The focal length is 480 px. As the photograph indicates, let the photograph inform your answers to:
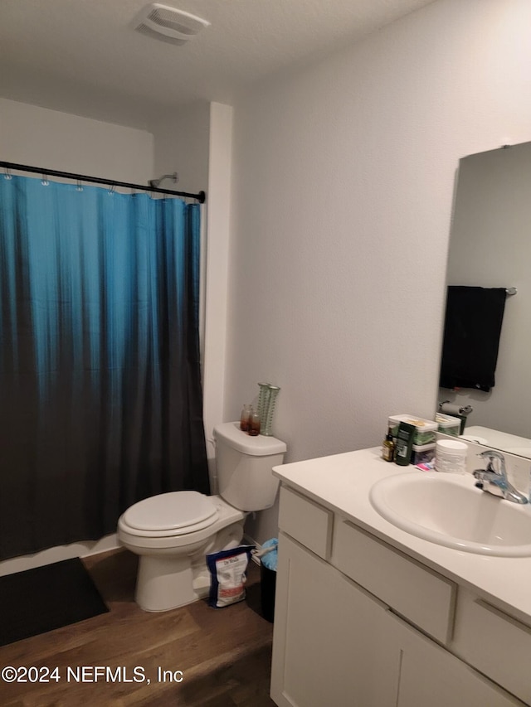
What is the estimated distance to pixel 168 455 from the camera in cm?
257

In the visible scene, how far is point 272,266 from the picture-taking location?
232cm

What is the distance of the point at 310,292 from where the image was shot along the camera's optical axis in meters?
2.09

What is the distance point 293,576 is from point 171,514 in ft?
2.66

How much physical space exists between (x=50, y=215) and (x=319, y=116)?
1.27 meters

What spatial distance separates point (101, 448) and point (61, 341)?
0.58 m

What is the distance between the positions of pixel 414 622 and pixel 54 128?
3.00 meters

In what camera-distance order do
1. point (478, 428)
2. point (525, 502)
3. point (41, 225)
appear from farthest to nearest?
point (41, 225), point (478, 428), point (525, 502)

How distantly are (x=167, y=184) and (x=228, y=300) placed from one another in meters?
0.88

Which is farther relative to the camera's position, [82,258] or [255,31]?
[82,258]

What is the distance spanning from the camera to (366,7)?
161 cm

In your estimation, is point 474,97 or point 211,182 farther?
point 211,182

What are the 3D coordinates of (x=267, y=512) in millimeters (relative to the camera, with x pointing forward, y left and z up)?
(2424, -10, -806)

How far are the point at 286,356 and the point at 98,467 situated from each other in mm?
1110

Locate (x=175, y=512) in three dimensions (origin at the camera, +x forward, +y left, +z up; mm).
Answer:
(2092, 393, -695)

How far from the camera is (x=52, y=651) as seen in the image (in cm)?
183

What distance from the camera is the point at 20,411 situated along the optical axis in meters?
2.20

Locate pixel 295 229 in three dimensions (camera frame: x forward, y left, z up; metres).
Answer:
(2.16, -0.14, 0.56)

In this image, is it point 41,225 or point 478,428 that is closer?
point 478,428

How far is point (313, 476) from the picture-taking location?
1410 millimetres

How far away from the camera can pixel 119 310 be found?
2379 millimetres

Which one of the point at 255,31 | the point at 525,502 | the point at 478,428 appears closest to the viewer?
the point at 525,502

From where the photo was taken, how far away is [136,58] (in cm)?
208
